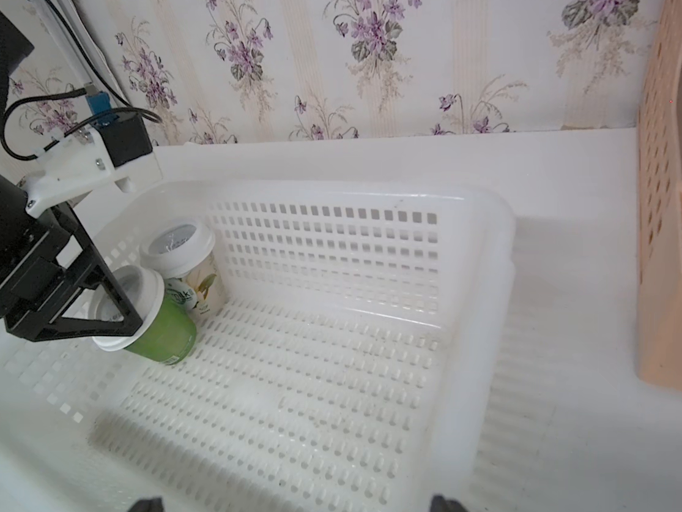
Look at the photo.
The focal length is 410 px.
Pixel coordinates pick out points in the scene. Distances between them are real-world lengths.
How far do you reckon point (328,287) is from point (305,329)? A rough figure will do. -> 4cm
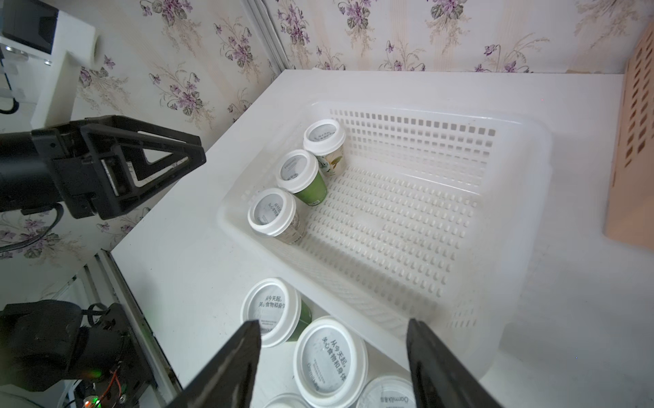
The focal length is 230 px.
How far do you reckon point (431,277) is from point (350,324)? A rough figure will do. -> 15cm
